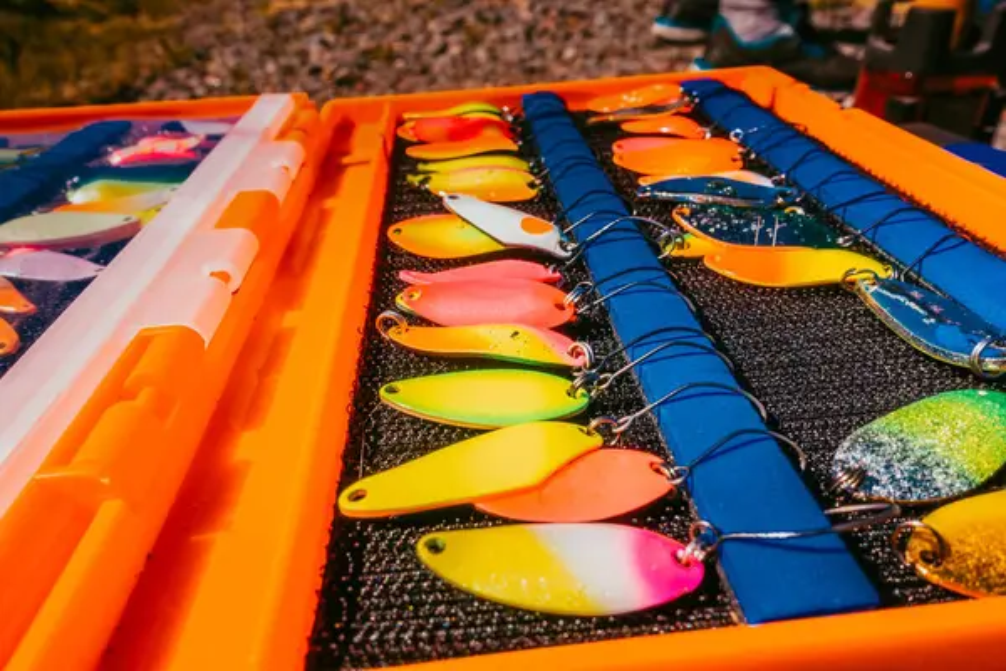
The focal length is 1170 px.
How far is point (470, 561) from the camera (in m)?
0.142
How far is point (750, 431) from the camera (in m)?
0.156
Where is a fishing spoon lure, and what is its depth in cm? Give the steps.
Position in the image: (591, 561)
Endpoints: (433, 571), (896, 514)
Size in pixels = √((896 − 433)² + (571 − 514)²) = 466 px
Actual size ≈ 5.6 cm
Distance = focal length × actual size ÷ size in pixels = 1170 × 5.6 ÷ 466 = 14.1 cm
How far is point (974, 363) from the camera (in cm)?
17.1
